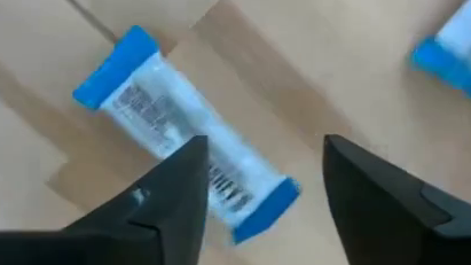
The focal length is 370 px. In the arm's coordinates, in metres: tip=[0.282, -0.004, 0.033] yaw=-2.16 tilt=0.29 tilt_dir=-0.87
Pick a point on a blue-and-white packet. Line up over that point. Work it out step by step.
Blue-and-white packet: pixel (135, 88)
Going straight down, the gripper lands at: (257, 127)
Gap right in the picture ≈ -0.046 m
Gap up in the picture ≈ 0.017 m
Picture right, in the arm's axes = (cos(yaw), sin(yaw)) = (cos(-2.16), sin(-2.16)) = (-0.556, -0.831)
Picture up, in the arm's axes = (-sin(yaw), cos(yaw)) = (0.831, -0.556)
Move = gap right · picture right + gap up · picture up = -0.046 · (-0.556, -0.831) + 0.017 · (0.831, -0.556) = (0.040, 0.029) m
New position = tip + move = (0.282, -0.004) + (0.040, 0.029) = (0.322, 0.025) m
Distance to move = √(0.040² + 0.029²) = 0.049 m
Lined up already (within 0.02 m)? 0.049 ≥ 0.02, so no
